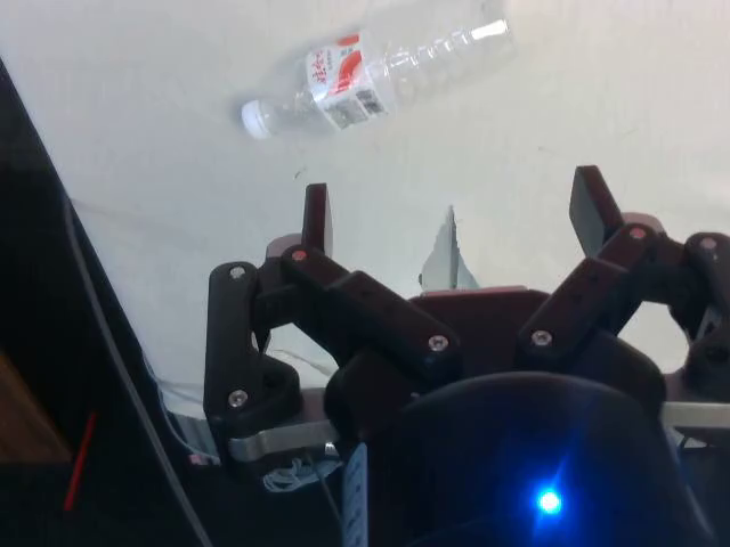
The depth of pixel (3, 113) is 126.5 cm.
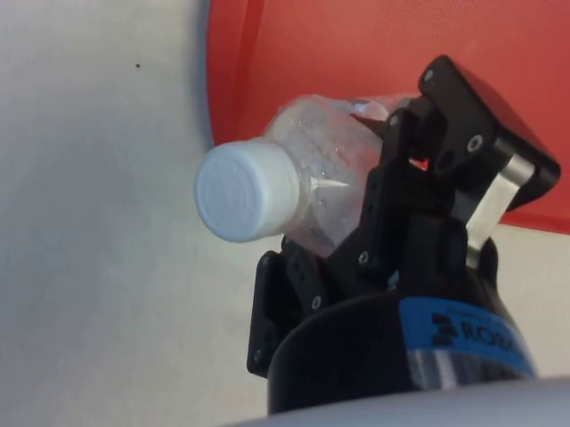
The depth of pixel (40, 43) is 36.6 cm.
